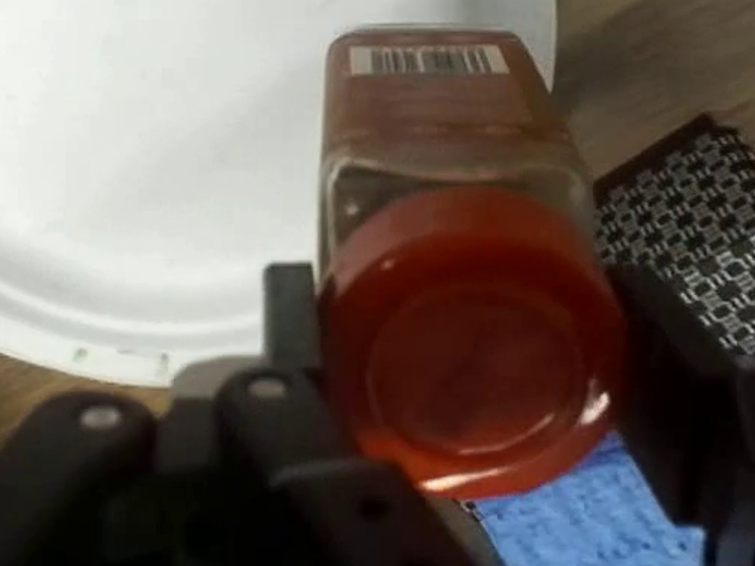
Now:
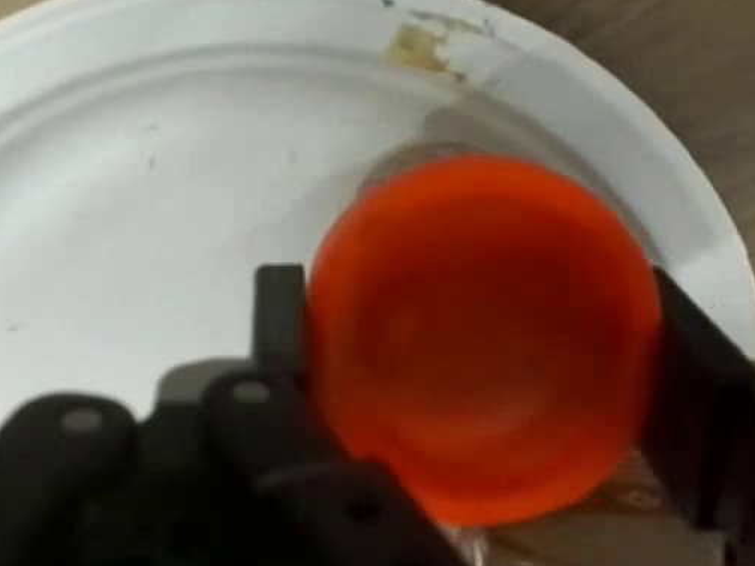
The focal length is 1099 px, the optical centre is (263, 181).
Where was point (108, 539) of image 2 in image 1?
on the gripper
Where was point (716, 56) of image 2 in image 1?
out of view
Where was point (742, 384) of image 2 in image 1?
on the gripper
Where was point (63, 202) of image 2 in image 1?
out of view
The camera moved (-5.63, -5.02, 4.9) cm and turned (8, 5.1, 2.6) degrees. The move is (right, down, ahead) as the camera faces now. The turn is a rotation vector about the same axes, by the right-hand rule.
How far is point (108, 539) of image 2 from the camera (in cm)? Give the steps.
Match in image 1: it moves with the camera, so can't triangulate
Depth: about 11.3 cm
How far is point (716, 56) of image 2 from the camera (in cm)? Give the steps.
Match in image 1: out of view, so can't triangulate
Depth: about 22.1 cm
